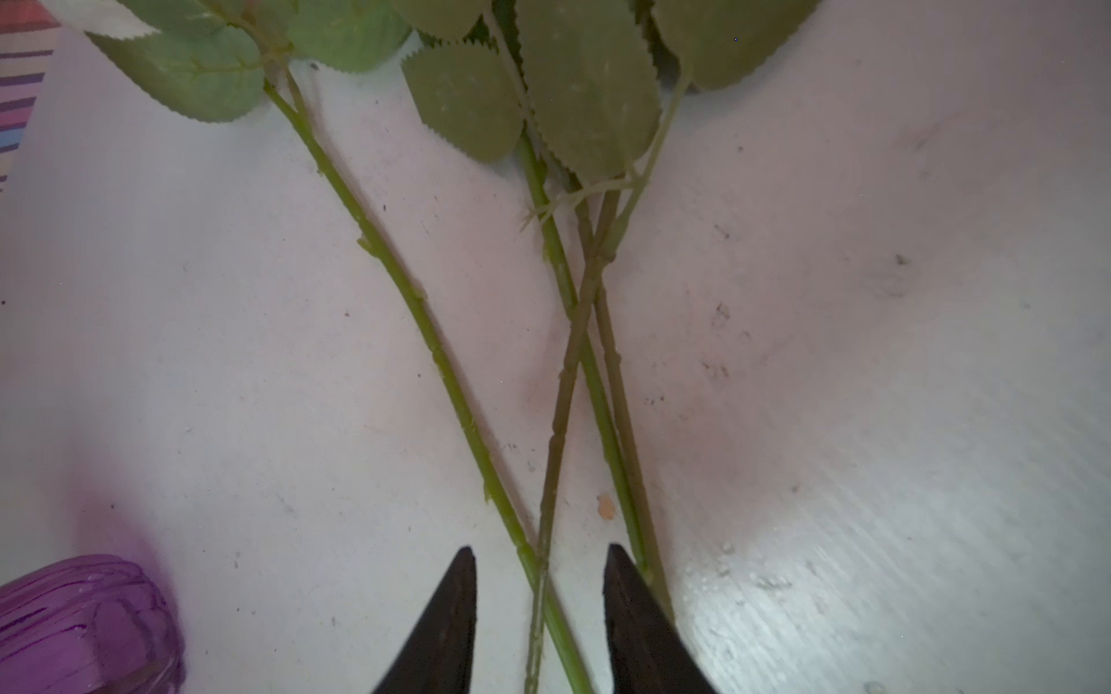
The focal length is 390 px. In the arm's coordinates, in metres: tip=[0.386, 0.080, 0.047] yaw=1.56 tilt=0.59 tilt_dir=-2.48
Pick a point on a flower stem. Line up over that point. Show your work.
Flower stem: pixel (372, 242)
Going straight down, the gripper lands at: (569, 510)
Offset right in the picture ≈ -0.075 m
Offset up in the picture ≈ 0.086 m
Picture right, in the arm's axes = (cos(yaw), sin(yaw)) = (cos(1.56), sin(1.56)) = (0.011, 1.000)
Picture up, in the arm's axes = (-sin(yaw), cos(yaw)) = (-1.000, 0.011)
Move = offset right * picture right + offset up * picture up = -0.075 * (0.011, 1.000) + 0.086 * (-1.000, 0.011) = (-0.087, -0.074) m
New position = tip + move = (0.386, 0.080) + (-0.087, -0.074) = (0.299, 0.006) m
Distance to move = sqrt((-0.087)^2 + (-0.074)^2) = 0.114 m
Lined up already (within 0.02 m)? 0.114 >= 0.02, so no
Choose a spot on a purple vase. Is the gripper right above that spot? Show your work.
Purple vase: pixel (90, 637)
Going straight down, the gripper lands at: (569, 510)
Offset right in the picture ≈ -0.217 m
Offset up in the picture ≈ -0.076 m
Picture right, in the arm's axes = (cos(yaw), sin(yaw)) = (cos(1.56), sin(1.56)) = (0.011, 1.000)
Picture up, in the arm's axes = (-sin(yaw), cos(yaw)) = (-1.000, 0.011)
Move = offset right * picture right + offset up * picture up = -0.217 * (0.011, 1.000) + (-0.076) * (-1.000, 0.011) = (0.074, -0.218) m
New position = tip + move = (0.386, 0.080) + (0.074, -0.218) = (0.460, -0.138) m
Distance to move = sqrt(0.074^2 + (-0.218)^2) = 0.230 m
Lined up (within 0.02 m)? 0.230 >= 0.02, so no
